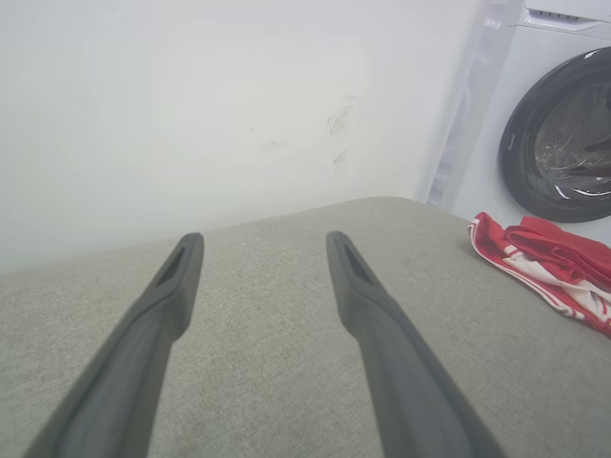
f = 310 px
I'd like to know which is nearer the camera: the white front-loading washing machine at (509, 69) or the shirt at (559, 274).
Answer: shirt
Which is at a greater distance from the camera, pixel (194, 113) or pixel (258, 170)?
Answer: pixel (258, 170)
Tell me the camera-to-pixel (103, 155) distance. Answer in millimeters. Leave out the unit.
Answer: 448
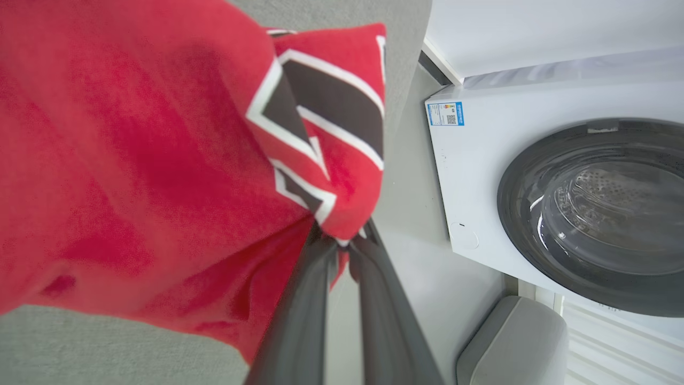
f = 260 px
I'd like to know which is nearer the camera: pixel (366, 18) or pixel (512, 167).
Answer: pixel (366, 18)
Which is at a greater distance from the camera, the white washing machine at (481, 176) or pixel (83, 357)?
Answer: white washing machine at (481, 176)
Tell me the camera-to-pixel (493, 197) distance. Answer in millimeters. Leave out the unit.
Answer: 840
